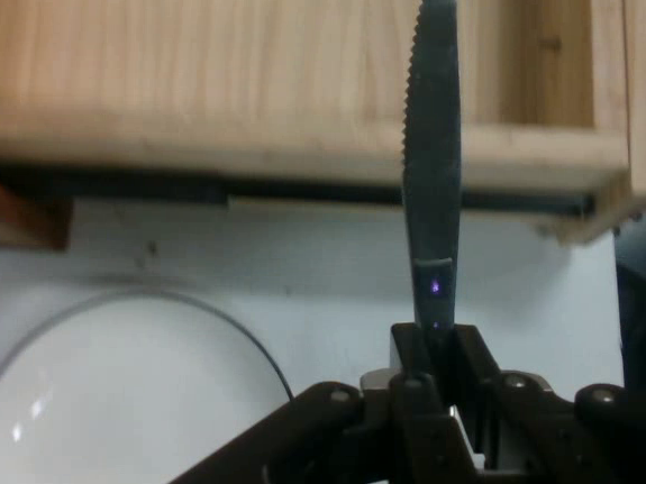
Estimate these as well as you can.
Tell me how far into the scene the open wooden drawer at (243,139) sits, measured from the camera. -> 30.7 centimetres.
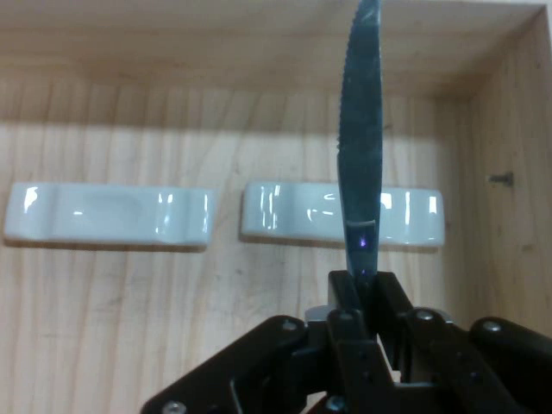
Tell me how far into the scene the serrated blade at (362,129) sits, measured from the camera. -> 17.5 centimetres.
